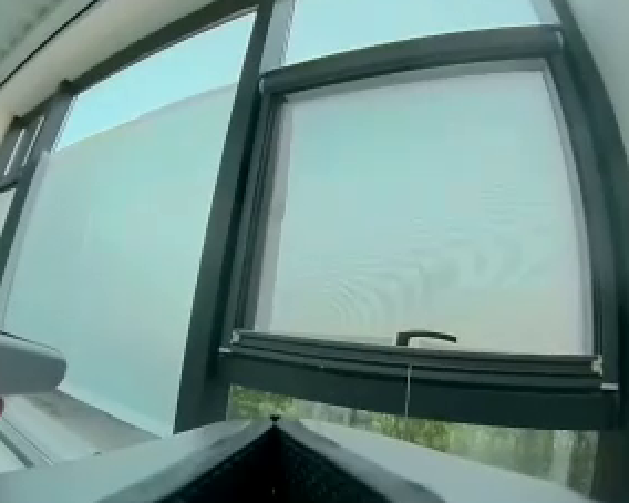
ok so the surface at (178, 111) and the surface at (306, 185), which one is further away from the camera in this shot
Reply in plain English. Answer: It would be the surface at (178, 111).
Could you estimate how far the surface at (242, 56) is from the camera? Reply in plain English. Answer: Approximately 1199 millimeters.
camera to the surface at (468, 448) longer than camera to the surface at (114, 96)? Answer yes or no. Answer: no
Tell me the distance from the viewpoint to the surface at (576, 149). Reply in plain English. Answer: Estimated at 630 millimeters.
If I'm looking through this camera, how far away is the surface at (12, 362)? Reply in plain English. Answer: About 106 millimeters from the camera.
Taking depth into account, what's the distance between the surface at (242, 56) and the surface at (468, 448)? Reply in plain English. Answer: I get 1458 millimeters.
